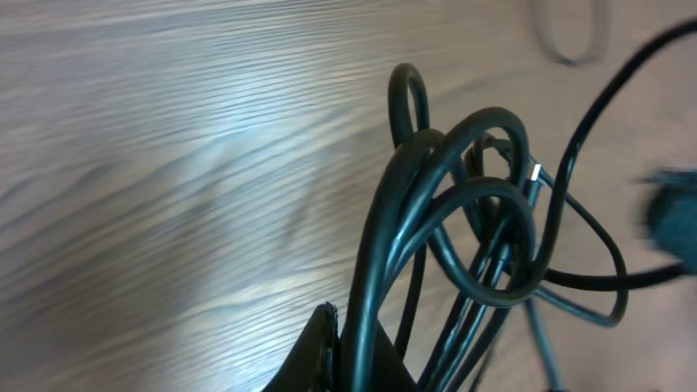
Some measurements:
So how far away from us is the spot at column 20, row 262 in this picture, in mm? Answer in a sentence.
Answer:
The spot at column 20, row 262 sits 236 mm from the camera.
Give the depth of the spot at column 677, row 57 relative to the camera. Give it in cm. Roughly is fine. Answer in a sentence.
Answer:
From the lens, the spot at column 677, row 57 is about 51 cm away.
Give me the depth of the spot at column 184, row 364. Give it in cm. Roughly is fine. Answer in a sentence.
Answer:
The estimated depth of the spot at column 184, row 364 from the camera is 28 cm.
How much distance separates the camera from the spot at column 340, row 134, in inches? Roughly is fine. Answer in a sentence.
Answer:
From where the picture was taken, the spot at column 340, row 134 is about 13 in away.
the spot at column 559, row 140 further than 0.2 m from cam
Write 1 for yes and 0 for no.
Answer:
1
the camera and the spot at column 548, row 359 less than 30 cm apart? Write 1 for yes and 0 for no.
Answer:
0
